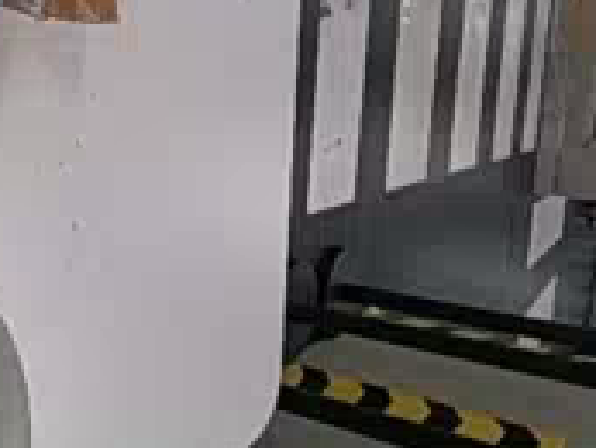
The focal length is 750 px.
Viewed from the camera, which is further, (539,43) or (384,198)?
(539,43)

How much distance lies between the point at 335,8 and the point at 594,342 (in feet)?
4.12

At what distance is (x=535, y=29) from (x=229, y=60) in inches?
212.66

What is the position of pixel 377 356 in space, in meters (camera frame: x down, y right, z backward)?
(0.414, 0.233, -2.475)

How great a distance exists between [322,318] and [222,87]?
1.92 metres

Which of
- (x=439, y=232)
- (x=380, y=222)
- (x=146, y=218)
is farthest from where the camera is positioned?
(x=439, y=232)

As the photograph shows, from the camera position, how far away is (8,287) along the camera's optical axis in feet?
0.94

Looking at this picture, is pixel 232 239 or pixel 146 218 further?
pixel 232 239

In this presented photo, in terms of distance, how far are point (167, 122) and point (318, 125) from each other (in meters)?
2.08

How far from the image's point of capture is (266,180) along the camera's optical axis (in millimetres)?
478

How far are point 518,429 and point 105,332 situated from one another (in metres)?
1.94

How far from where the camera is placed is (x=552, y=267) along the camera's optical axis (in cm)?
791.3

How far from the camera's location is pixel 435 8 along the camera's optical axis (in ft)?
10.99

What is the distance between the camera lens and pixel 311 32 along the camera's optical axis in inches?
89.66

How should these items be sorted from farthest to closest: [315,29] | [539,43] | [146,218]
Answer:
1. [539,43]
2. [315,29]
3. [146,218]

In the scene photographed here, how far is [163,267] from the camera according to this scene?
0.39m

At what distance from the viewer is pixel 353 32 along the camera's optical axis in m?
2.57

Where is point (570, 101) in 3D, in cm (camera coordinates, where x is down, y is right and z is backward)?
(-99.1, 211.4, -649.5)

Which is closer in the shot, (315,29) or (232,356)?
(232,356)

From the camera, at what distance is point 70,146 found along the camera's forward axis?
309 millimetres

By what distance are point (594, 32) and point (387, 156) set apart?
15.236 ft

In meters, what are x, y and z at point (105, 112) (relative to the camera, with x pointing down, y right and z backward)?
(-0.050, -0.087, -0.326)

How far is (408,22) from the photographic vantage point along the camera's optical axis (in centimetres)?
306.7
